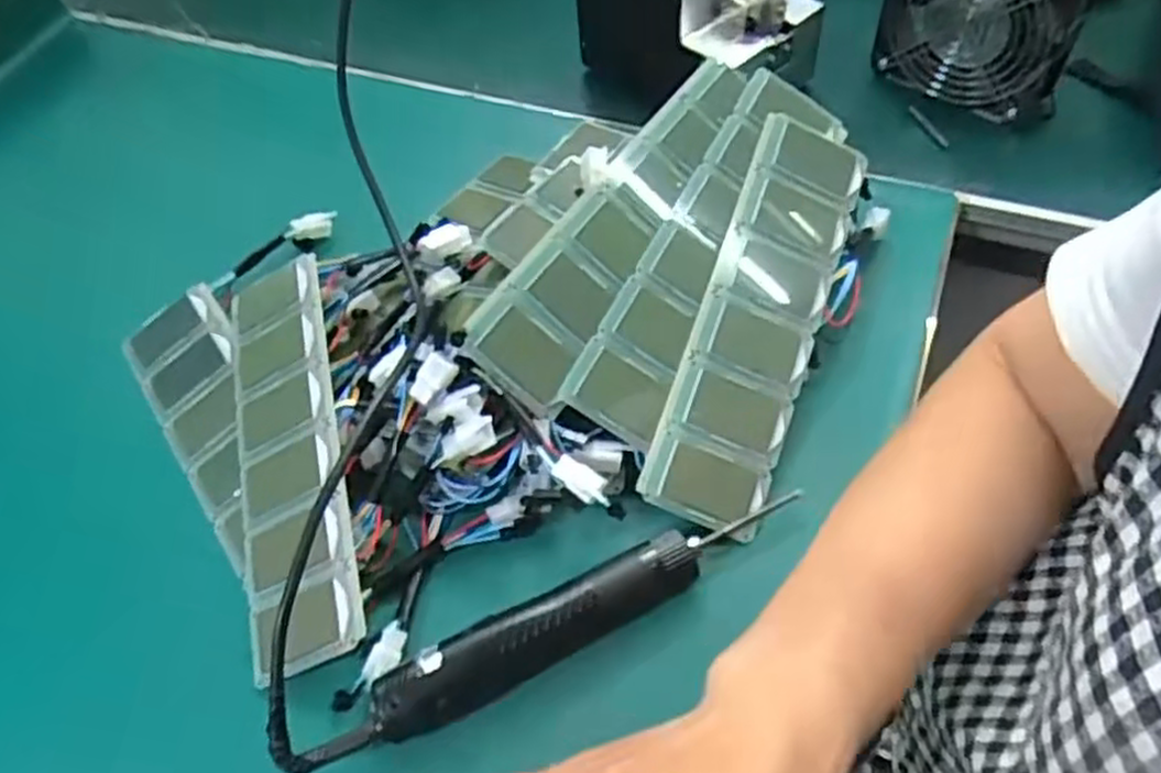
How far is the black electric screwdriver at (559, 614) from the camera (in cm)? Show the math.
Opposite edges: (369, 725), (802, 492)
Physical size parallel to the image plane ~ 28.6 cm
Size in pixels = sqrt((802 - 369)**2 + (725 - 492)**2) = 492 px
Focal length ~ 850 px
Distance = focal length * physical size / size in pixels = 850 * 28.6 / 492 = 49.4 cm
